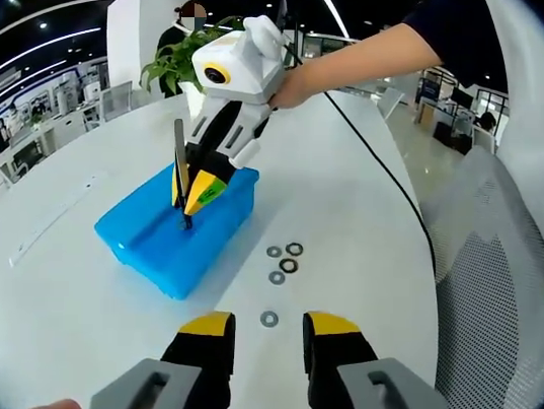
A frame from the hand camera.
Q1. Distance of the spot at 386,226 from the lens?
Options: 7.0 inches | 15.8 inches | 23.6 inches | 10.5 inches
A1. 10.5 inches

Q2. Out of the spot at 361,70 and the spot at 169,213, which one is the farther away?
Options: the spot at 169,213 | the spot at 361,70
A2. the spot at 169,213

Q3. I'd like the distance from the camera to the spot at 356,208.
Options: 20.1 inches | 11.6 inches | 6.7 inches | 34.8 inches
A3. 11.6 inches

Q4. Which is further into the scene, the spot at 435,300 or the spot at 332,202?
Options: the spot at 332,202 | the spot at 435,300
A4. the spot at 332,202

Q5. Next, the distance between the spot at 356,208 and the spot at 332,202.
Options: 5.8 inches | 2.3 inches | 1.4 inches | 3.6 inches
A5. 1.4 inches

Q6. If I'm looking through this camera, how far away is the spot at 367,54?
Options: 7.5 inches | 3.6 inches
A6. 7.5 inches

Q7. Please determine how far apart the spot at 361,70 and the spot at 435,300 are.
Options: 11.0 inches | 19.2 inches
A7. 11.0 inches

